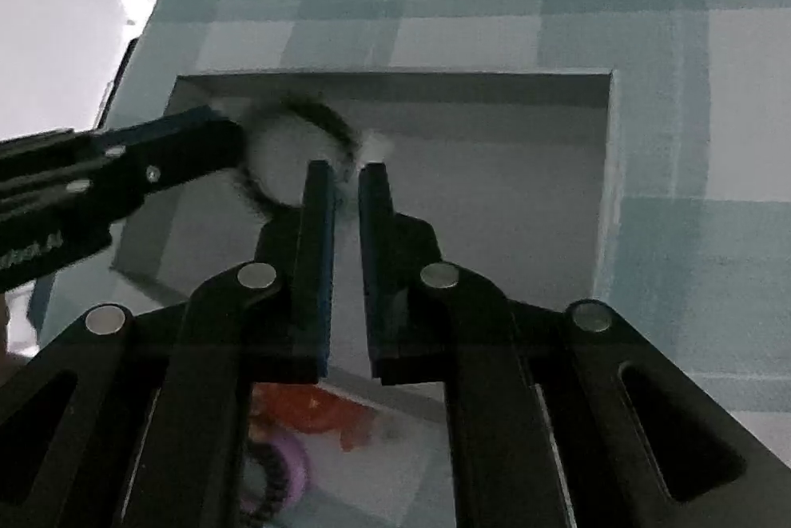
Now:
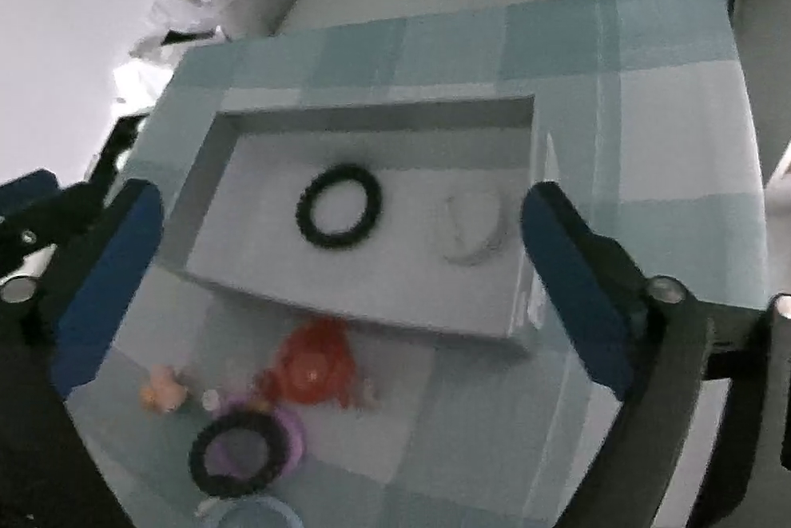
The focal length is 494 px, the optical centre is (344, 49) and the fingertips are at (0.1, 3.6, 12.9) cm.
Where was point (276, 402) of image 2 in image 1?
[274, 428]
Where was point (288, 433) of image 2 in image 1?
[288, 464]
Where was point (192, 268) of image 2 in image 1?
[162, 276]
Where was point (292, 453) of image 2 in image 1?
[293, 484]
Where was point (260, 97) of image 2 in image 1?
[241, 39]
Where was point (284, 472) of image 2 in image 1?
[287, 504]
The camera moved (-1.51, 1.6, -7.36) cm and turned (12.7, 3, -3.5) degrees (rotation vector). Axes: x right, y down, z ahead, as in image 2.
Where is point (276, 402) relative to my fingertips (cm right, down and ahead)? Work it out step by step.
Same point in image 1: (274, 428)
Lens distortion: too large to triangulate
Estimated depth ≈ 19.8 cm
Right of the camera ≈ -3.4 cm
Down from the camera ≈ 17.5 cm
Offset = (right, down, depth) − fingertips = (-3.4, 17.5, 19.8) − (0.1, 3.6, 12.9) = (-3.5, 13.9, 6.9) cm
If I closed now, would that point be between the fingertips? no
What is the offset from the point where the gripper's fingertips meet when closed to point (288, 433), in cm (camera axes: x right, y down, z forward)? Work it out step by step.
Same point in image 1: (288, 464)
Lens distortion: too large to triangulate
Estimated depth ≈ 18.1 cm
Right of the camera ≈ -2.7 cm
Down from the camera ≈ 18.2 cm
Offset = (right, down, depth) − fingertips = (-2.7, 18.2, 18.1) − (0.1, 3.6, 12.9) = (-2.8, 14.6, 5.2) cm
If I closed now, would that point be between the fingertips? no
